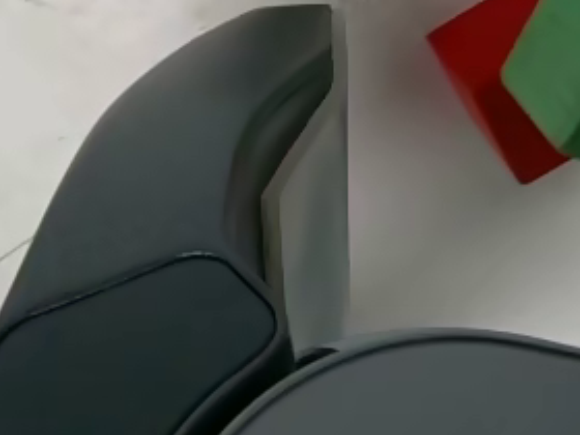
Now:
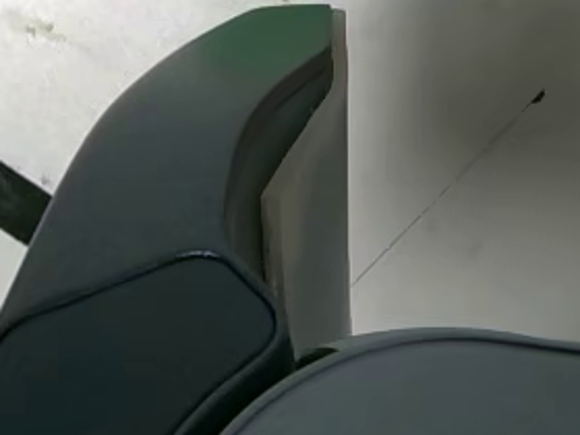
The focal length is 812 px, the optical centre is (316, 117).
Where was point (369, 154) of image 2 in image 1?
[63, 128]
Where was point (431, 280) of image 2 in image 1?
hidden
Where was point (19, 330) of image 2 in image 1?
on the gripper
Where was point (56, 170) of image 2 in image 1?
out of view
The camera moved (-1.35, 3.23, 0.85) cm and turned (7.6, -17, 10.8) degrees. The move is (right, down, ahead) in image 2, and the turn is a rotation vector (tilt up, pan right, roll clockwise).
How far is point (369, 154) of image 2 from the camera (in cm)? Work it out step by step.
Match in image 1: (63, 128)
Lens distortion: small
With the camera's turn undone = (63, 128) rotated by (-7.6, 17, -10.8) degrees = (325, 257)
Disparity in y = 257 - 154 = 103 px
Pixels from centre = 257 - 117 = 140 px
Depth = (focal length * move down - pixels from centre * move ahead) / disparity = (812 * 3.23 - 140 * 0.85) / 103 = (2622.76 - 119) / 103 = 2503.76 / 103 = 24.3 cm
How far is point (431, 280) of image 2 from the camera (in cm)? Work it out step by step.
Match in image 1: hidden, so can't triangulate
Depth by eye ~ 25.5 cm
